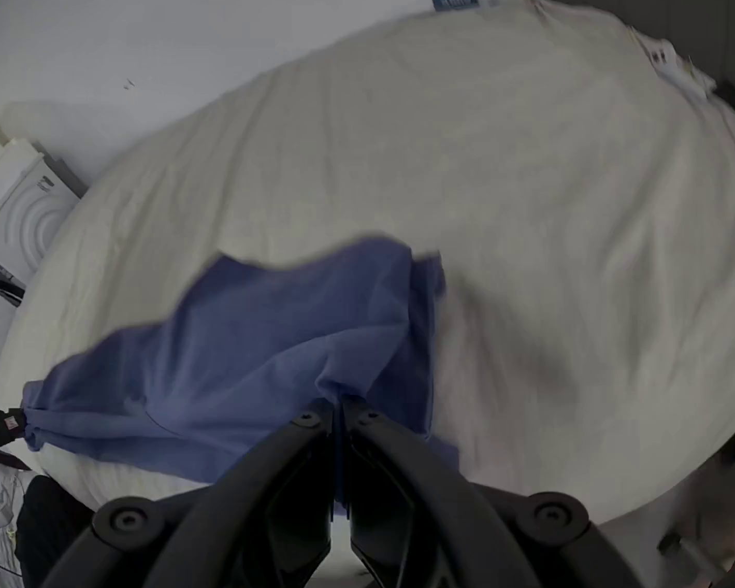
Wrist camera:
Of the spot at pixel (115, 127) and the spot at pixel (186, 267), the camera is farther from the spot at pixel (115, 127).
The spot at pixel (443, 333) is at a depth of 187 millimetres.
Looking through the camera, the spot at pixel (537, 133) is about 251 millimetres away.
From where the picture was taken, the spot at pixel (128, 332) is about 254 millimetres away.
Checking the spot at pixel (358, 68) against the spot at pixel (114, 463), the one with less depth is the spot at pixel (114, 463).
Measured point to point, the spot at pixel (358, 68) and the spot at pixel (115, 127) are 1193 millimetres apart.
